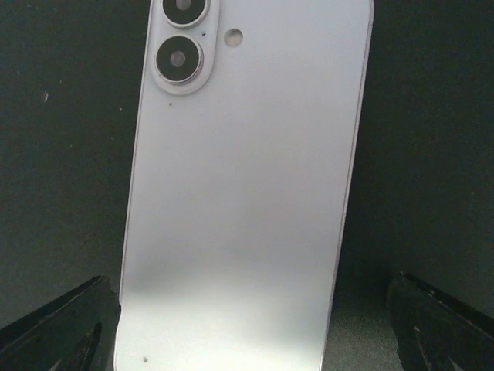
Input: In the image seen by the wrist camera, must the arm shift upward or downward to aim at the phone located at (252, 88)?
Output: up
Input: What is the projected distance from the fingertips to the phone along the approach direction in millimeters?
Output: 28
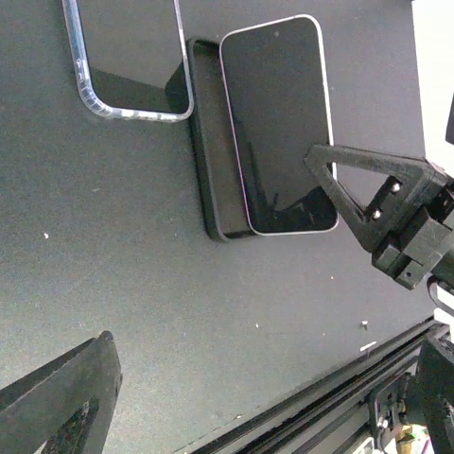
Input: In the image seen by the wrist camera, must the arm shift upward or downward to aim at the phone located at (271, 61)?
Output: up
Input: What is the projected distance from the fingertips to the phone located at (271, 61) along the approach direction in millimeters?
Output: 200
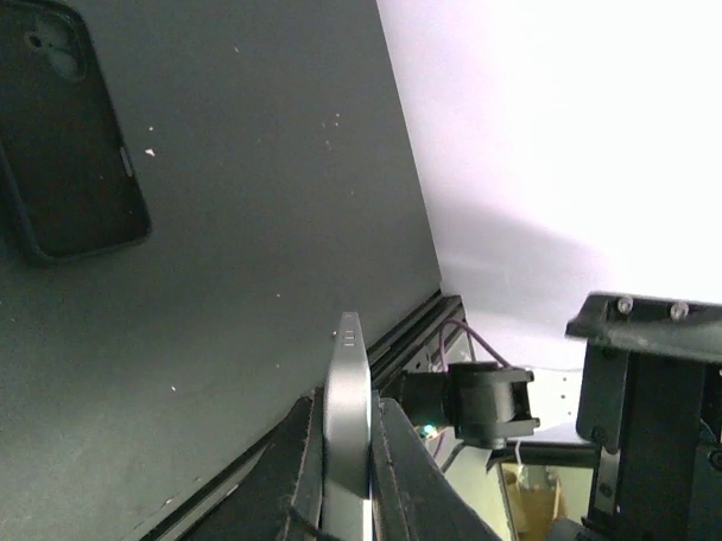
Input: In the image seen by the wrist camera, must the arm shift upward or downward to aim at the phone located at (35, 81)?
Output: up
Input: What is the projected distance from the fingertips to the phone located at (35, 81) along the approach direction in millimeters?
Output: 203
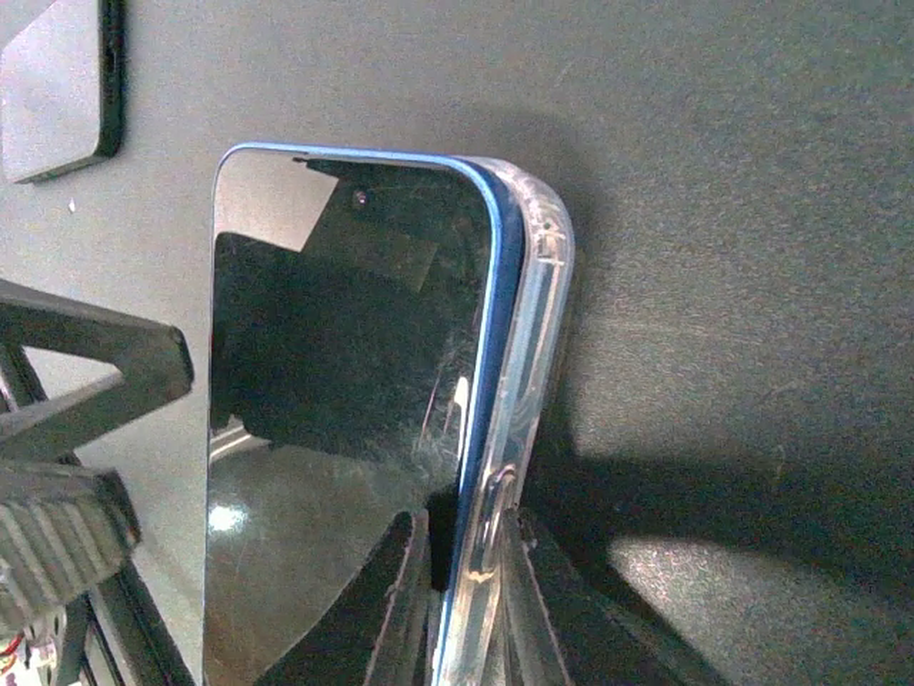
Input: In the image seen by the wrist camera, must the arm shift upward or downward to aim at the phone located at (62, 65)?
Output: up
Input: What is the projected distance from the fingertips to the phone located at (62, 65) along the approach direction in millimeters?
Output: 198
